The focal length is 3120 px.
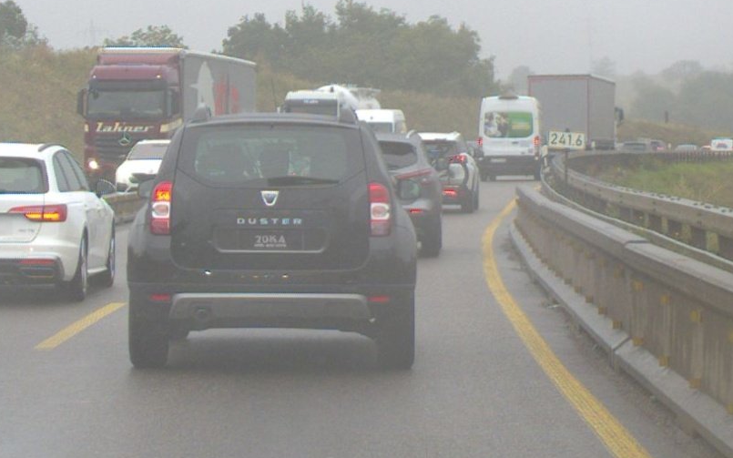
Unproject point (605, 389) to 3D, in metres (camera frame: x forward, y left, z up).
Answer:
(13.70, -1.04, -0.70)

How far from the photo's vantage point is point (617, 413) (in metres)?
13.6

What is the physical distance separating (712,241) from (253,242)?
209 inches

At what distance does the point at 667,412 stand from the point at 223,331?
5800 mm

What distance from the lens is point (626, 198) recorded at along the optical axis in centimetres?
1374

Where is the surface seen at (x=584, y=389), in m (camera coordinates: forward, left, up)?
(13.72, -0.95, -0.70)

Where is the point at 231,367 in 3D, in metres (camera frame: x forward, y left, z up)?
(18.71, 0.81, -0.82)

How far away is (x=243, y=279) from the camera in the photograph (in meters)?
18.8

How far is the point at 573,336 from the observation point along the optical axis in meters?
13.6

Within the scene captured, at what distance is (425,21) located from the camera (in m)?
13.6

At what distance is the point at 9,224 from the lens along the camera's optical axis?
26384mm

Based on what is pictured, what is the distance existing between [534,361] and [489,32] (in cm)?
144

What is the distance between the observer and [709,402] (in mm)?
13671

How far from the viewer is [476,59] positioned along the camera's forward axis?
13.8m

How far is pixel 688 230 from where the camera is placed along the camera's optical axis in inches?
540
